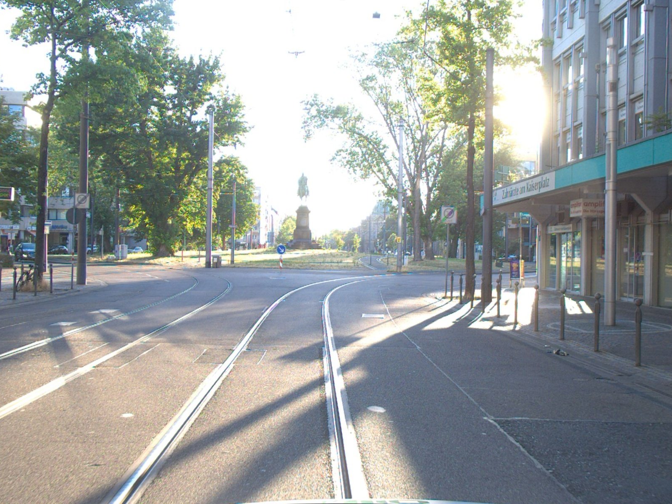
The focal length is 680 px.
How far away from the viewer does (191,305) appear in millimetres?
18424

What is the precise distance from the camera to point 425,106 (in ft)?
81.4

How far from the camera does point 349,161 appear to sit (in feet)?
188

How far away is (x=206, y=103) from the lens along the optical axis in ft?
203

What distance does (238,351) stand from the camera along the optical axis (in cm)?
1035

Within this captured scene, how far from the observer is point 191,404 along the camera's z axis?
270 inches

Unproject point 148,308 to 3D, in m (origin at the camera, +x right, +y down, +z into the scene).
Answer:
(-4.82, 1.37, 17.42)

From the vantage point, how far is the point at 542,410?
22.2 feet

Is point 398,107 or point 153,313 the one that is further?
point 398,107

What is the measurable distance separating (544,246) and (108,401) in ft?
80.6

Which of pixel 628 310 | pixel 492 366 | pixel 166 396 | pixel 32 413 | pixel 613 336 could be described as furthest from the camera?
pixel 628 310

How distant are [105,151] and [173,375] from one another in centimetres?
5353

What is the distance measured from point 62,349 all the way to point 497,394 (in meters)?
6.58

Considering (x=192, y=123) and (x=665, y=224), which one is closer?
(x=665, y=224)

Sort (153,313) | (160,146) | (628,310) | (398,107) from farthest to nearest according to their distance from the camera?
(398,107) > (160,146) > (628,310) > (153,313)

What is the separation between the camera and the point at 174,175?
64206mm

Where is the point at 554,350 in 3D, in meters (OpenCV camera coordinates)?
(3.67, 1.58, 11.41)

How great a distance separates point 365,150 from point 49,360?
5172 centimetres

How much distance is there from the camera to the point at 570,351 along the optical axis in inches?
447

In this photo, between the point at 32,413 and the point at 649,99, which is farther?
the point at 649,99

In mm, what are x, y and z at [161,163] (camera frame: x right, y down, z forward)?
(-15689, -7571, 60882)

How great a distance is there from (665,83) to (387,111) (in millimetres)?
45655

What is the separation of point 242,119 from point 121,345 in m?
50.3
